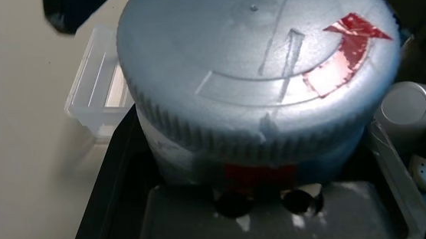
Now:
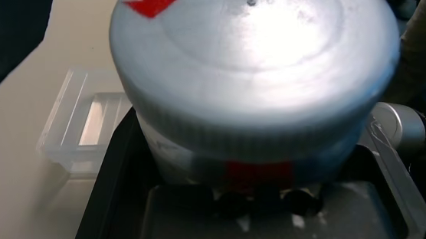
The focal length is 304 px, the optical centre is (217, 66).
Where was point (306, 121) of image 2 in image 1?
moved
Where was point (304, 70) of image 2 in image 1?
moved
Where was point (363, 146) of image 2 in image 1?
on the gripper
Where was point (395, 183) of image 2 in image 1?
on the gripper
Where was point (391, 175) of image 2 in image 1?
on the gripper
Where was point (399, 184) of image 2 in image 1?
on the gripper
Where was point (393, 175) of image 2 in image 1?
on the gripper
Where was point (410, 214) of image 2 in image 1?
on the gripper
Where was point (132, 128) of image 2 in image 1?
on the gripper
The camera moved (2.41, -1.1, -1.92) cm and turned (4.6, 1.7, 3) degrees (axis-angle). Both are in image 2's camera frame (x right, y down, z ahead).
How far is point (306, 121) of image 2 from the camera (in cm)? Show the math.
Same point in image 1: it moved, so can't triangulate
Depth by eye ≈ 5.2 cm
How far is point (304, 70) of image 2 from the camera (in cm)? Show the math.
Same point in image 1: it moved, so can't triangulate
Depth by eye ≈ 5.6 cm
